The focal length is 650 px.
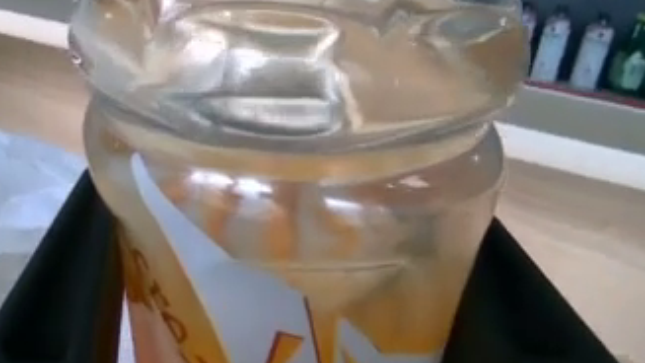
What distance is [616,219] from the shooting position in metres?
0.475

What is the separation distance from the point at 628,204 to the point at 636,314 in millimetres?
84

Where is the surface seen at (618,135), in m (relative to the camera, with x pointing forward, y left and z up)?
(0.392, -0.161, 0.025)

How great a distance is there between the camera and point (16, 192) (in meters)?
0.383

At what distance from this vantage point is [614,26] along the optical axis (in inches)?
66.08

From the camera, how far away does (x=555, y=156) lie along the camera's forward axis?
378mm

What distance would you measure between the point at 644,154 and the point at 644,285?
164mm

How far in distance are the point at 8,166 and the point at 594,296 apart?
16.37 inches

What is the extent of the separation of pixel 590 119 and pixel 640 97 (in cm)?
136.0

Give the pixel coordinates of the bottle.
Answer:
[302, 34]

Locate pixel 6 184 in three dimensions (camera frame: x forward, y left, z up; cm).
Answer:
(38.0, 19.9, -0.2)

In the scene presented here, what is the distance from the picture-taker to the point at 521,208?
1.629 ft

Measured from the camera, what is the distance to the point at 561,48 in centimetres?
165.4

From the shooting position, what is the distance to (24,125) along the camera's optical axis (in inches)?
23.76

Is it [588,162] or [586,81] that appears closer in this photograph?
[588,162]

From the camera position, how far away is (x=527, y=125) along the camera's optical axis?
387mm
